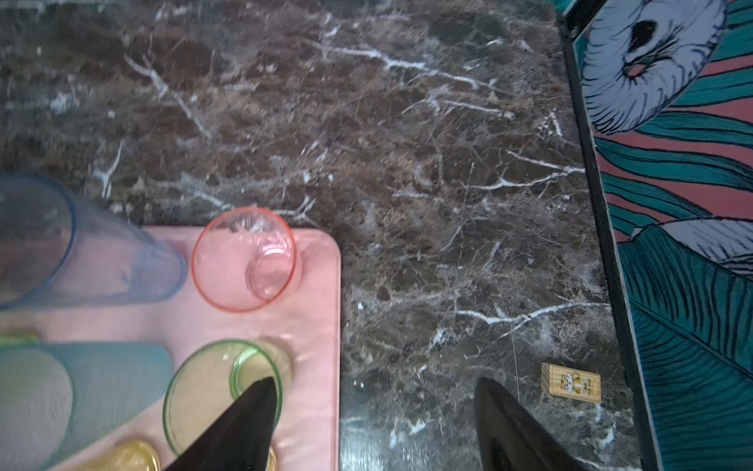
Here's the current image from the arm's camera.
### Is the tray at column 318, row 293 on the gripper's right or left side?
left

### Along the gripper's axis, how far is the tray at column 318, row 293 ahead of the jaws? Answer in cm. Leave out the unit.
18.7

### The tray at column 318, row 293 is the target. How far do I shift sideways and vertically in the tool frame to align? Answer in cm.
left by 5.9, down by 9.7

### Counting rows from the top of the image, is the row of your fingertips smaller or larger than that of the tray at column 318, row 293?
larger

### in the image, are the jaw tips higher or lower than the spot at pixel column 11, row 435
higher

